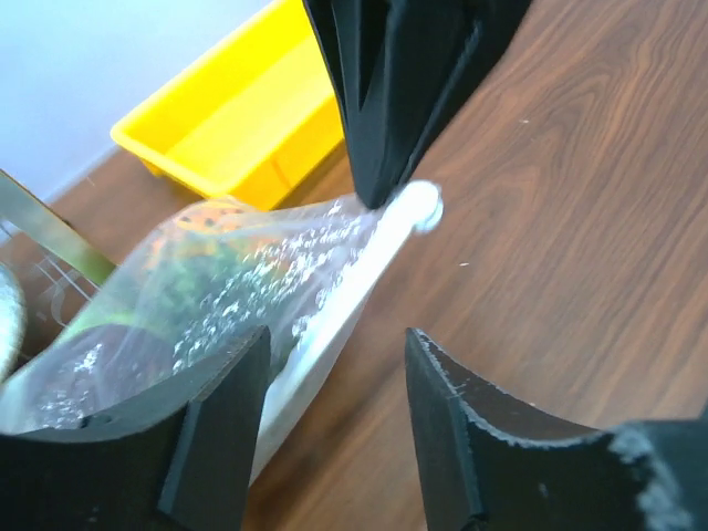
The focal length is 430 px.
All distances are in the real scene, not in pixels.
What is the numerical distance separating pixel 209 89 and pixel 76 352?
17.16 inches

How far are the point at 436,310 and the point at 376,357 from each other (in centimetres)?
5.4

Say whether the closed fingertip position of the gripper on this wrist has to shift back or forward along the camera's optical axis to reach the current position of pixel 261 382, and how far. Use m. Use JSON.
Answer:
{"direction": "back", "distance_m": 0.018}

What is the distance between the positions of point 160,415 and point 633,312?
0.280 metres

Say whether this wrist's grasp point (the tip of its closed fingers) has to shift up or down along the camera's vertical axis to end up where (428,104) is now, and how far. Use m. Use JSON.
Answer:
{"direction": "up", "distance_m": 0.077}

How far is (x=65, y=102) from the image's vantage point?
54.3cm

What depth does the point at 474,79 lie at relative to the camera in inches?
5.54

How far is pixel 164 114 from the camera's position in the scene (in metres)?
0.516

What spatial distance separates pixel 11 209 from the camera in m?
0.269

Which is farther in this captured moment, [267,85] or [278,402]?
[267,85]

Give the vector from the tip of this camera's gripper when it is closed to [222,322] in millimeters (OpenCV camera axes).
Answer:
(-49, -2, 30)

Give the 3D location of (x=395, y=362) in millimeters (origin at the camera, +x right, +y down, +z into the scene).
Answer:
(23, 63, 293)

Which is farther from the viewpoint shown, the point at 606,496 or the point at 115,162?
the point at 115,162

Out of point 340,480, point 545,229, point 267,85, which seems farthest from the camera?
point 267,85

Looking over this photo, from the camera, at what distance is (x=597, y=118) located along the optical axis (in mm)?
369

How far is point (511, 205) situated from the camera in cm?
34.2

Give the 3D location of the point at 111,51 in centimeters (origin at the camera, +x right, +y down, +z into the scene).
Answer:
(-32.4, -28.2, 55.2)

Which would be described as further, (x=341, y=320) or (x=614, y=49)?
(x=614, y=49)

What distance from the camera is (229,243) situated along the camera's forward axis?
0.657 ft

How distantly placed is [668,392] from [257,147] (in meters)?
0.439

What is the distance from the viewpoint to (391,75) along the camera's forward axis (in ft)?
0.406

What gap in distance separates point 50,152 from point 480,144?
1.778ft

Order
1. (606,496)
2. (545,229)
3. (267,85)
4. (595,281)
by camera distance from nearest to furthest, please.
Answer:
(606,496)
(595,281)
(545,229)
(267,85)

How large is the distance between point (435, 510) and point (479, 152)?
34.5cm

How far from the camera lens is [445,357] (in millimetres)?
116

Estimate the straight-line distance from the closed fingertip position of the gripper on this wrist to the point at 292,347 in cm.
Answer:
1.7

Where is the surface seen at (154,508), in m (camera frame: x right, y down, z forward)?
(-0.030, 0.035, 0.063)
